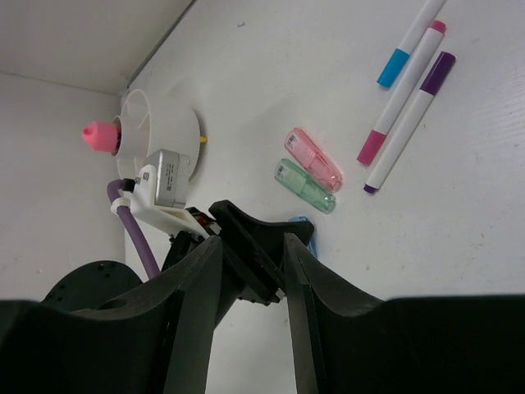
- The blue cap @ (394, 68) sideways from the fingers: how far? (Unit: inches) Answer in a sentence.
- The sideways correction needed to align the end effector with the blue cap @ (394, 68) is 4.6 in to the right.
- In this wrist-cam shot, is the purple cap @ (438, 73) on the left or the right side of the fingers? Answer in a sentence.
- To line up with the purple cap @ (438, 73), the gripper must shift right.
- Determine how far the end effector tips are from the pink cap @ (372, 147). (Unit: inches) Answer in a sentence.
- Measured at the fingertips, my distance to the pink cap @ (372, 147) is 7.1 in.
